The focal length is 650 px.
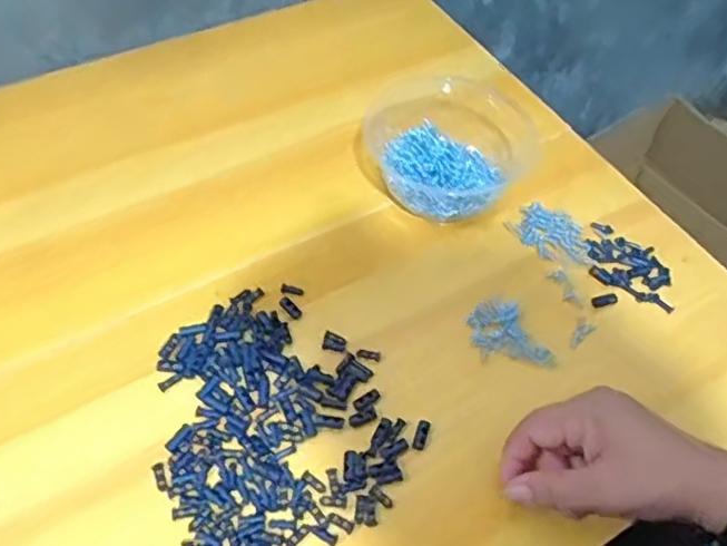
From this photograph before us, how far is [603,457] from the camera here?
0.365 metres

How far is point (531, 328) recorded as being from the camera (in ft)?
1.559

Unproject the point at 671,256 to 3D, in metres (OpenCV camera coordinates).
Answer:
(0.250, -0.013, 0.514)

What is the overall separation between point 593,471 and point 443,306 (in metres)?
0.163

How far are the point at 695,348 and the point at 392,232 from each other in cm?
24.4

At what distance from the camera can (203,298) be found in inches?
19.28

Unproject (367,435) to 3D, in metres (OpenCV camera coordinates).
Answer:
(0.003, 0.105, 0.421)

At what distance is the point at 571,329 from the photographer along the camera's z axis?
18.68 inches

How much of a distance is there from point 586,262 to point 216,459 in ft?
1.030

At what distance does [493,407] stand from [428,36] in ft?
1.242

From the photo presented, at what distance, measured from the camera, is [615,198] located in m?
0.550

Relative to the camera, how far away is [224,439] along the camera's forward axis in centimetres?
41.9

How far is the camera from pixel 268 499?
1.305 feet

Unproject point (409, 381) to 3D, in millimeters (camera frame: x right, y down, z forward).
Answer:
(32, 75, 445)

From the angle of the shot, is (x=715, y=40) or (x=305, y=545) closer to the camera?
(x=305, y=545)

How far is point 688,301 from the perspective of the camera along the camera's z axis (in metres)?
0.490

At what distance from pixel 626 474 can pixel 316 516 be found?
18.2cm

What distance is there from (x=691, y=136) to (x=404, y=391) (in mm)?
785

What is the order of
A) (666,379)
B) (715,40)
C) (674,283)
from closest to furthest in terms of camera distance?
(666,379) → (674,283) → (715,40)

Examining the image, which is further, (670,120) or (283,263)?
(670,120)

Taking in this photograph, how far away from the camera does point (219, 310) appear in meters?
0.475

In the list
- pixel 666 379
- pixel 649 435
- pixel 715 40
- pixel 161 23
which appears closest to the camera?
pixel 649 435

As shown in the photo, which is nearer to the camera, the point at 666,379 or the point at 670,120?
the point at 666,379
